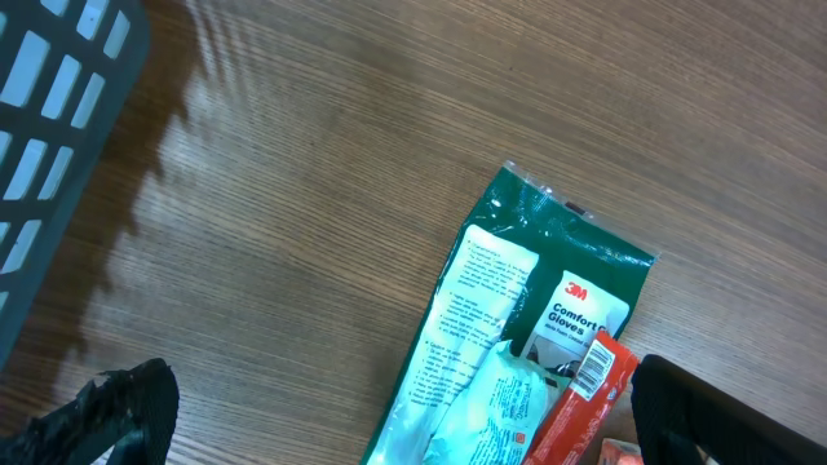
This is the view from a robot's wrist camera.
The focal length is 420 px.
In a horizontally flipped print of this photo, which half, right or left, should you tell a friend to check for the red bar? left
Where should a text box go to avoid covering the red bar, right or left? left
